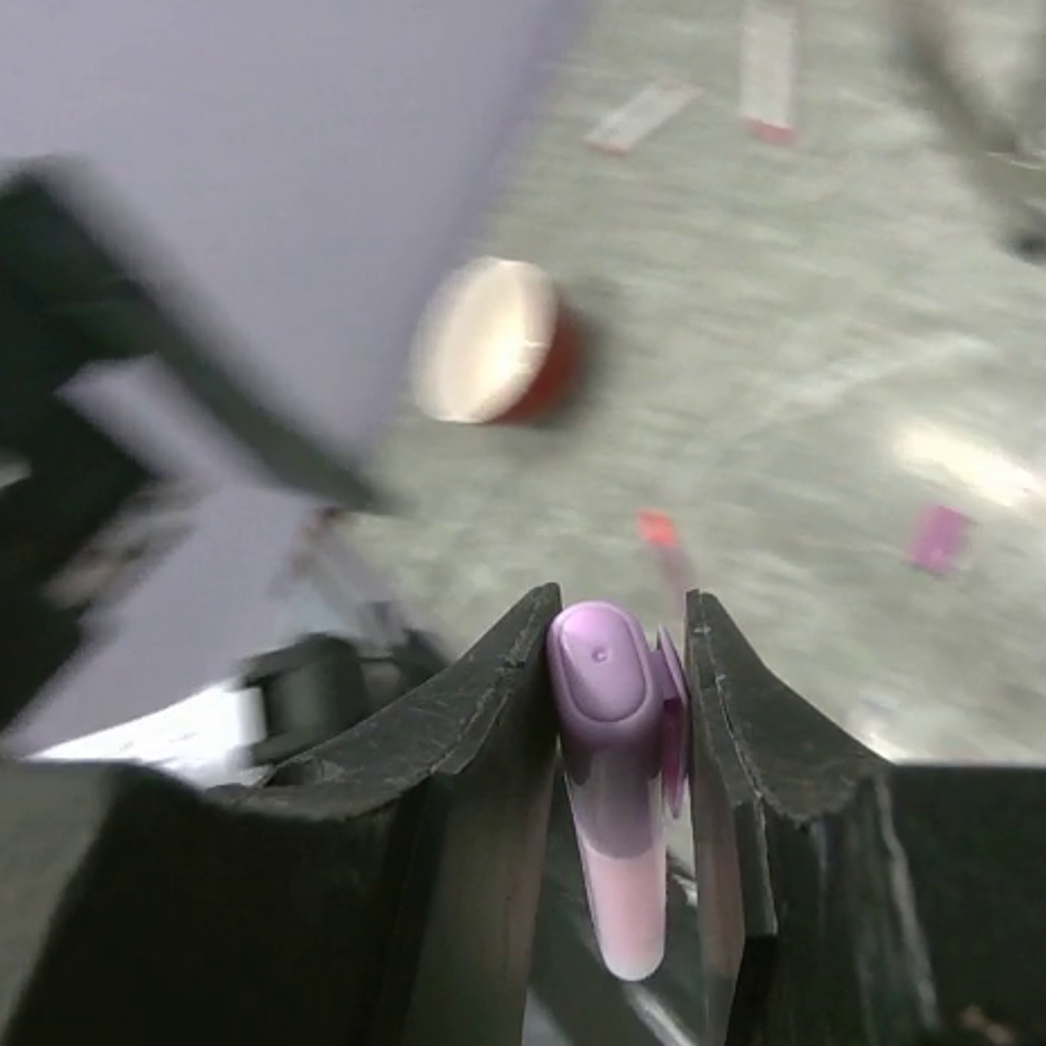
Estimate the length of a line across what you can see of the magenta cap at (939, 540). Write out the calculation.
Physical size ≈ 3.2 cm
Opposite edges: (927, 570), (954, 509)
Apparent size = √((954 − 927)² + (570 − 509)²) = 67 px
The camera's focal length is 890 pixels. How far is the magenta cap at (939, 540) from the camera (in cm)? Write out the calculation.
Distance = focal length × physical size ÷ apparent size = 890 × 3.2 ÷ 67 = 42.5 cm
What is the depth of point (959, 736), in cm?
39.5
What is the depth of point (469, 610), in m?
0.638
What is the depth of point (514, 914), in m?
0.101
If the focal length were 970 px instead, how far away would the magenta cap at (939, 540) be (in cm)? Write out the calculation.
Distance = focal length × physical size ÷ apparent size = 970 × 3.2 ÷ 67 = 46.3 cm
